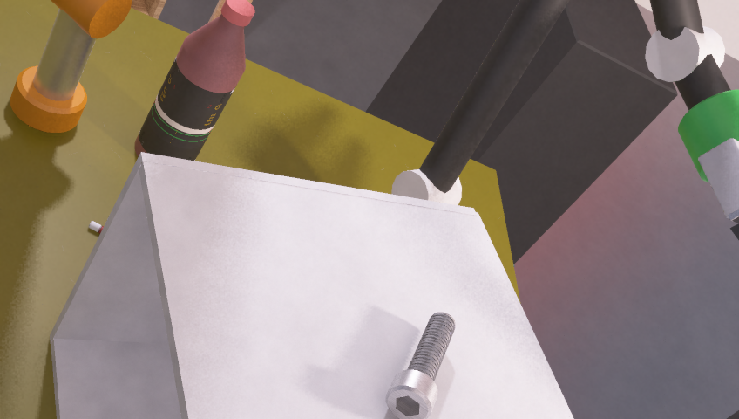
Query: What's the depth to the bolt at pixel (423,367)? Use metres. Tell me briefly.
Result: 0.587 m or so.
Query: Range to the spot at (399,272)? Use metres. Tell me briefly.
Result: 0.680 m, roughly.
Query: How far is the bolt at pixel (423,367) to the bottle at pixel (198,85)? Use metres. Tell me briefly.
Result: Roughly 0.425 m.
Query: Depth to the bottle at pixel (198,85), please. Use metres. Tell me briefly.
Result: Approximately 0.881 m.
